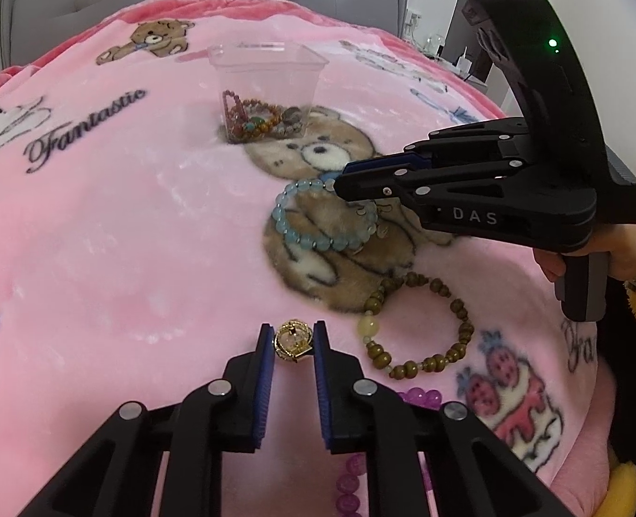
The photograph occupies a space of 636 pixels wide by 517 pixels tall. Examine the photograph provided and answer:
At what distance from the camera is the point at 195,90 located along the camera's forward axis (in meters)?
0.273

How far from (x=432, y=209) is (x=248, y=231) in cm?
10.4

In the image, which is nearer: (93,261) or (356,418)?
(356,418)

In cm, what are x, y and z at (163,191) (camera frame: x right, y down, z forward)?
(-10.6, -4.7, 17.8)

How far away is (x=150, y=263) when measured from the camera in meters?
0.143

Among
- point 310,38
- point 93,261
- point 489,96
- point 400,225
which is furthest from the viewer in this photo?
point 489,96

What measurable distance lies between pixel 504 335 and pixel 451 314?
46 mm

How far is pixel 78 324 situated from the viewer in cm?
11.0

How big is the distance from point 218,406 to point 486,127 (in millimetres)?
206

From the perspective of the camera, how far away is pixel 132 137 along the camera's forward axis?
0.207 m

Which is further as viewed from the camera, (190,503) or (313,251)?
(313,251)

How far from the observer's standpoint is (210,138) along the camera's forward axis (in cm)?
22.8

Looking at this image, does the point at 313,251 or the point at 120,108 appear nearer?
the point at 313,251

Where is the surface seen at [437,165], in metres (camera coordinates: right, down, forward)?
(0.076, -0.058, 0.167)

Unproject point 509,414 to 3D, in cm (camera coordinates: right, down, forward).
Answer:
(11.4, 9.0, 12.5)

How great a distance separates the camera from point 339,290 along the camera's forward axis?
0.156 m

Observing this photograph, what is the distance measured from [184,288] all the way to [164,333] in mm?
27

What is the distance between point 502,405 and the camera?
12.9 centimetres

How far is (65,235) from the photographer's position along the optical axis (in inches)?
5.44

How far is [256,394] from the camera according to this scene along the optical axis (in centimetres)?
7.6

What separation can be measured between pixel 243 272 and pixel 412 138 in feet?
0.763

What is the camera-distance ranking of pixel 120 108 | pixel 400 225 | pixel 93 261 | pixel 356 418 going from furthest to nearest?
pixel 120 108
pixel 400 225
pixel 93 261
pixel 356 418

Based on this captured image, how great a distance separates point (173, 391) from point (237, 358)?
43mm
